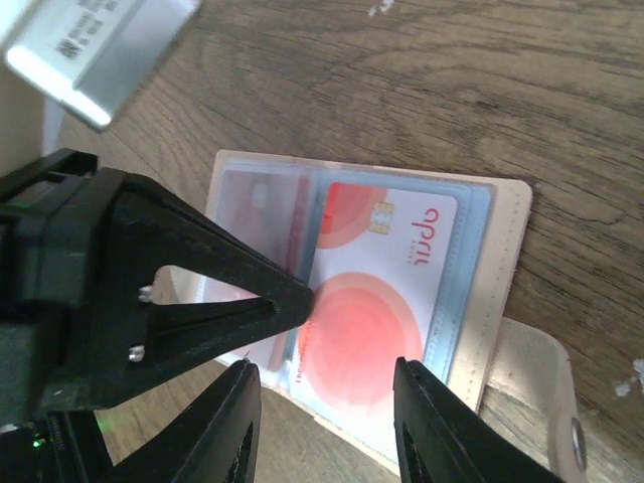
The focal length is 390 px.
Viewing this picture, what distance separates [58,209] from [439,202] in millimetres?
107

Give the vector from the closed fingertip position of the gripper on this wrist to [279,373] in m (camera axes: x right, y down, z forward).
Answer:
(-0.019, 0.023, 0.074)

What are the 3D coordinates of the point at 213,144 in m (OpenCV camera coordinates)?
(-0.062, -0.057, 0.230)

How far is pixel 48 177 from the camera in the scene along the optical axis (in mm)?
113

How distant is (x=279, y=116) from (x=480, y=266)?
0.12 meters

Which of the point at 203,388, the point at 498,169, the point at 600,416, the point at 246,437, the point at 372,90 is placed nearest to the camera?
the point at 246,437

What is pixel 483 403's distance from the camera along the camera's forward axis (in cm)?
12.2

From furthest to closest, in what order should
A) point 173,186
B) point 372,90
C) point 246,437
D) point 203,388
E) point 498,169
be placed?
point 173,186 → point 203,388 → point 372,90 → point 498,169 → point 246,437

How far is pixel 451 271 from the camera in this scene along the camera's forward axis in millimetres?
125

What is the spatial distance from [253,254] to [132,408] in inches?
7.39

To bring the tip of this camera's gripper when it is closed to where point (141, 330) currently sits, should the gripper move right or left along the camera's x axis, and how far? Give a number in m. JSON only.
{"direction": "left", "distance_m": 0.056}

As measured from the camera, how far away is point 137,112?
300 millimetres

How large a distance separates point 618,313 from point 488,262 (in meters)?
0.04

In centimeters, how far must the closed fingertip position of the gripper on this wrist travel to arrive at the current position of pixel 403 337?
4.7

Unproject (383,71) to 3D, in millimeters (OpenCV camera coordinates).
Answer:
(26, -69, 159)

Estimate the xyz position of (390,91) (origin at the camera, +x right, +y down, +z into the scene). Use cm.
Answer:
(2.8, -6.0, 15.6)

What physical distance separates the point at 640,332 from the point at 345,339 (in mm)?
88

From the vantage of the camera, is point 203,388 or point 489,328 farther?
point 203,388

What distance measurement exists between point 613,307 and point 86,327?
14.4cm

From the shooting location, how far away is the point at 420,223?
5.26 inches

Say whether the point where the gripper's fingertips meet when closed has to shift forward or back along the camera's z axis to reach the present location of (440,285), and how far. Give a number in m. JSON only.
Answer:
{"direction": "forward", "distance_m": 0.032}

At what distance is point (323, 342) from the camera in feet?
0.51

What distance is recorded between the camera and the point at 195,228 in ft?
0.41

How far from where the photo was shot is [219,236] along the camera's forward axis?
14.1 centimetres

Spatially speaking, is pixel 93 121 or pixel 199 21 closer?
pixel 93 121

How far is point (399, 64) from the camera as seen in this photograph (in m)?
0.15

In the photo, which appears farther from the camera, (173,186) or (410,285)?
(173,186)
